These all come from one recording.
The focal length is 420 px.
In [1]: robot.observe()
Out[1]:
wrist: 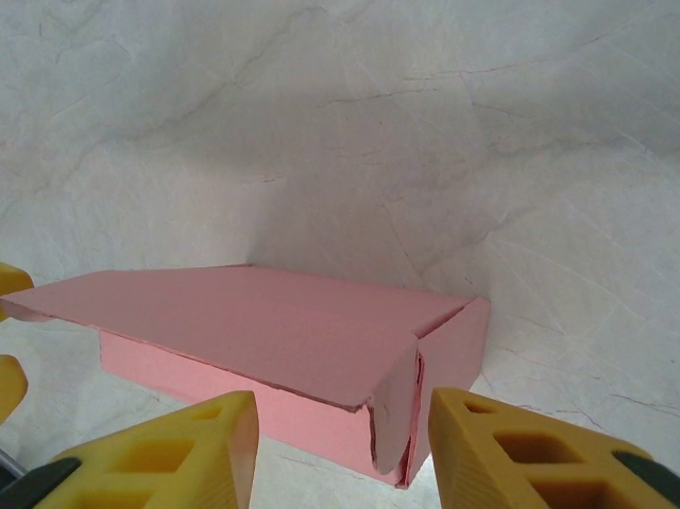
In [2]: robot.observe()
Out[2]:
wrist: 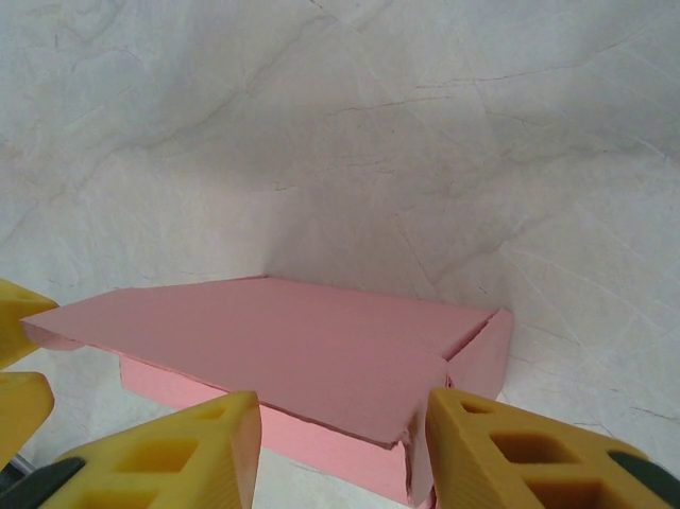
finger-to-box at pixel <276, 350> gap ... 1.7 in
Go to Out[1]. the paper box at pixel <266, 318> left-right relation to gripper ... left
